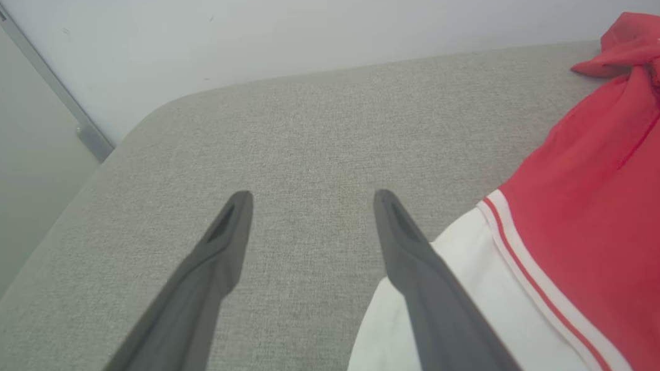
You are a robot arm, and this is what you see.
less depth (the point at (372,17) vs the point at (135,78)): point at (372,17)
the point at (602,320) depth estimate (metres): 0.149
distance camera to the point at (602,361) (metres): 0.138
closest between the point at (323,190) and the point at (33,122): point at (323,190)
Euclidean distance the point at (135,78) to the point at (323,190) (metres): 0.627
the point at (182,183) z-depth (metres): 0.288
